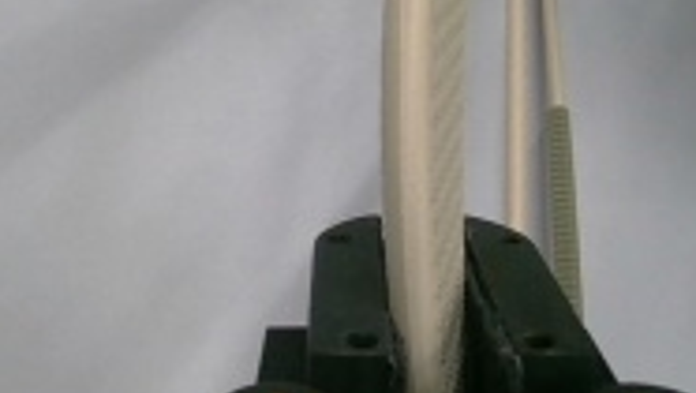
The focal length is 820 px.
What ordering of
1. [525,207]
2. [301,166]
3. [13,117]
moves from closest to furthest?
[13,117] < [301,166] < [525,207]

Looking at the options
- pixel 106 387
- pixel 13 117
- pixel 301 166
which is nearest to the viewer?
pixel 106 387

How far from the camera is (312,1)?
0.731ft

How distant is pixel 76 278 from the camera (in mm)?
157

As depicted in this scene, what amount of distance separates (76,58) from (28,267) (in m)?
0.055

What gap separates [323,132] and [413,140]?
0.385 feet

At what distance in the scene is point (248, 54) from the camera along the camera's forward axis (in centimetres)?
20.5

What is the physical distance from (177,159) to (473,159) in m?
0.078

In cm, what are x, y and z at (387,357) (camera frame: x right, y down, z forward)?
(0.4, 1.6, 7.8)

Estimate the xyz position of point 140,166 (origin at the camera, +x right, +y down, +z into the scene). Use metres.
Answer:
(-0.045, -0.006, 0.175)

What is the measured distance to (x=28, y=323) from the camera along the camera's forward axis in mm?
148

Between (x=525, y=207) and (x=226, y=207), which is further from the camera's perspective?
(x=525, y=207)

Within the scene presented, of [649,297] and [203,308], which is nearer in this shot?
[203,308]

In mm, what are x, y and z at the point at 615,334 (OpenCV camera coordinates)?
(65, 34, 198)

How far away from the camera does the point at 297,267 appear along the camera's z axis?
17.6 cm

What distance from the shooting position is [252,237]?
6.93 inches

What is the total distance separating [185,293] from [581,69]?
14.7 centimetres

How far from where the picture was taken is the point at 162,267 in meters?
0.165

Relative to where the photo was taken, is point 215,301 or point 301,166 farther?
point 301,166

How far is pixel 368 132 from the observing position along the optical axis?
205 mm

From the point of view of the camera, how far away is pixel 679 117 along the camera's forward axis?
0.831ft

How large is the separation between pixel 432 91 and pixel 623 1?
0.215 metres

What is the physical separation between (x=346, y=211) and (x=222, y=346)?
1.81 inches
